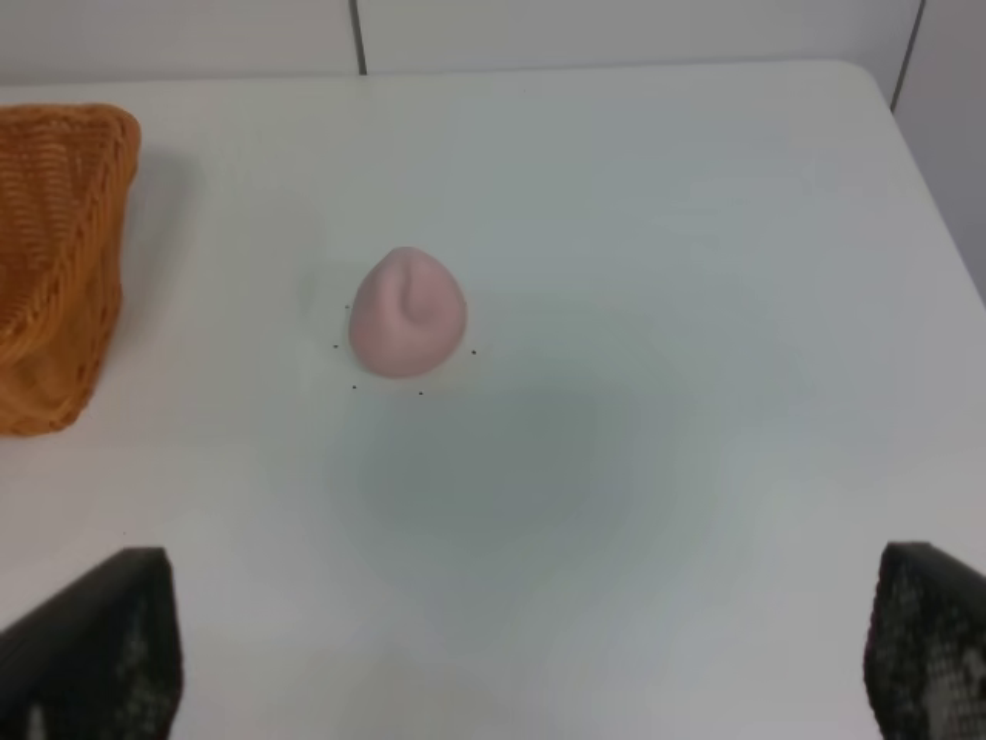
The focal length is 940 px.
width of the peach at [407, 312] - 0.067 m
